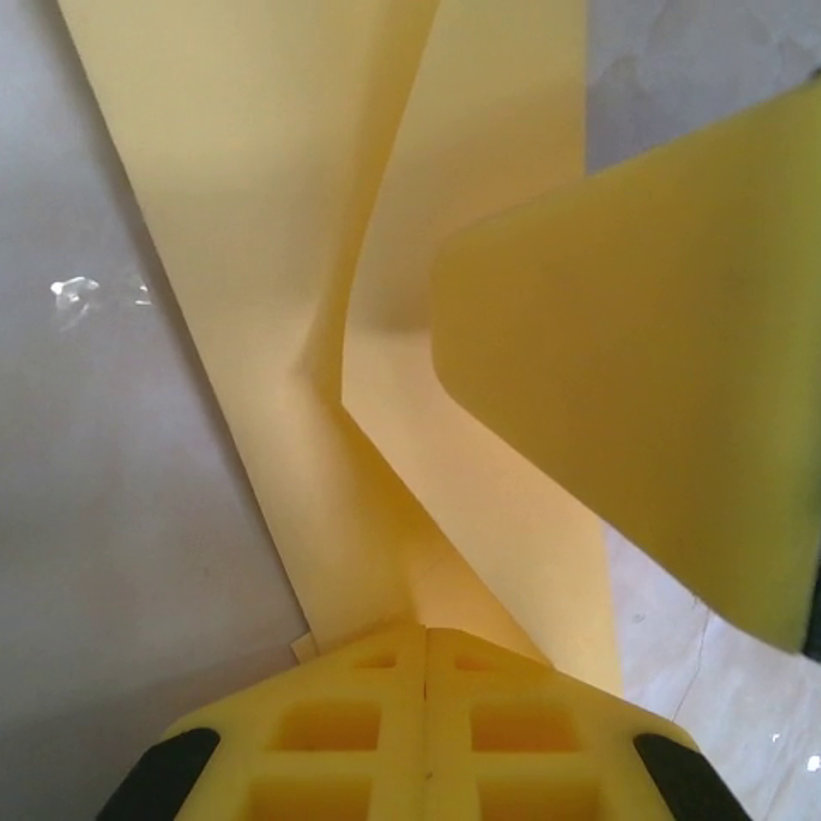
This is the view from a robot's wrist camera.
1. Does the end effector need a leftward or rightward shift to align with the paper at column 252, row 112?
left
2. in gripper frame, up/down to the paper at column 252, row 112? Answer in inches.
up 2.7 inches
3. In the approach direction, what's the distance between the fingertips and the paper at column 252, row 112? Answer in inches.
0.4 inches
